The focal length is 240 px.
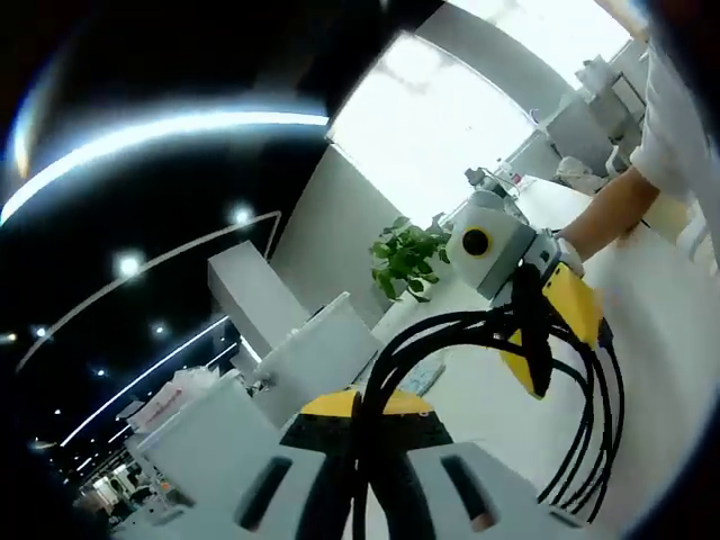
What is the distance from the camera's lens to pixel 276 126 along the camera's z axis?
2070 millimetres

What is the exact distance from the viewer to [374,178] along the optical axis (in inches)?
104.34

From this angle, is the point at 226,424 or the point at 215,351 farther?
the point at 215,351

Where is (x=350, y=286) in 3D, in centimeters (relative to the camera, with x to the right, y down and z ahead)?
(-26.7, 18.5, 352.7)

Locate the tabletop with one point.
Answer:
(664, 371)

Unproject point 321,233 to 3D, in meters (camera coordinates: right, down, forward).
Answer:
(-0.700, -0.599, 3.439)

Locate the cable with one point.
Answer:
(495,338)

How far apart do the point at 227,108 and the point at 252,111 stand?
0.384 metres

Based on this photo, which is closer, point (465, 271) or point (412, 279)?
point (465, 271)

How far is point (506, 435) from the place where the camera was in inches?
6.47

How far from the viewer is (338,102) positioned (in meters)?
2.386

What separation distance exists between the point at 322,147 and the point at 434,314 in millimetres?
3009

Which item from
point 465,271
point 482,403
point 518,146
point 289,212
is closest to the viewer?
point 465,271

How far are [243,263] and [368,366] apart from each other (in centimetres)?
276.6

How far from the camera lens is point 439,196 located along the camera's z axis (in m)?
2.330

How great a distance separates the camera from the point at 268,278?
2996 mm

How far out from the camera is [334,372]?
68.6 cm

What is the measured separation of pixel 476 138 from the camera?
1872mm

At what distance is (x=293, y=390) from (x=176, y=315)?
4.122m
